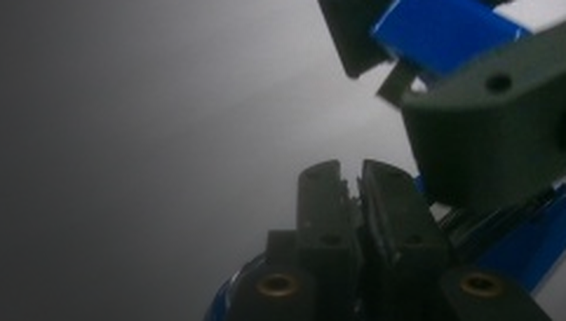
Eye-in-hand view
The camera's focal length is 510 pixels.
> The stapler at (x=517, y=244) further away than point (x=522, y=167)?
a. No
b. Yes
b.
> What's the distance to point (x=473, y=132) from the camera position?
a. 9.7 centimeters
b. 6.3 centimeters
b.
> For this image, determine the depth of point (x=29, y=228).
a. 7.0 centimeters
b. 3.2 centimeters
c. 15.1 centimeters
c.
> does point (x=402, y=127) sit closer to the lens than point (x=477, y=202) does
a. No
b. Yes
a.
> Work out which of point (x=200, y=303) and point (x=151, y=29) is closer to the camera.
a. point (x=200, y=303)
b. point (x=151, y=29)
a.
